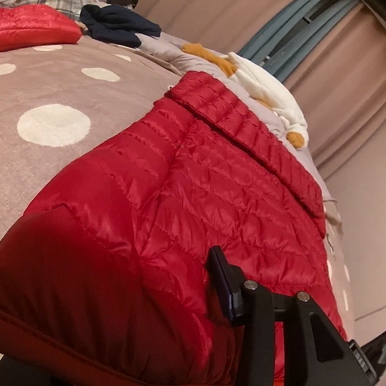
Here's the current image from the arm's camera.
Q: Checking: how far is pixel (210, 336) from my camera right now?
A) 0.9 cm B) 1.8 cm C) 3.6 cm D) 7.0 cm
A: D
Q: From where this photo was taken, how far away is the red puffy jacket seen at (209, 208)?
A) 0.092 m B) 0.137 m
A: B
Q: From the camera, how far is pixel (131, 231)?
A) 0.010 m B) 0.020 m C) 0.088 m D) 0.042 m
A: C
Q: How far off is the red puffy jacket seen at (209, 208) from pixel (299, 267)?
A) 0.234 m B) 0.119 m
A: B
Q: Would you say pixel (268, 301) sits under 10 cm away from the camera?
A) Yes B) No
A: A
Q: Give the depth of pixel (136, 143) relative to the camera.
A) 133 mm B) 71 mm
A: A
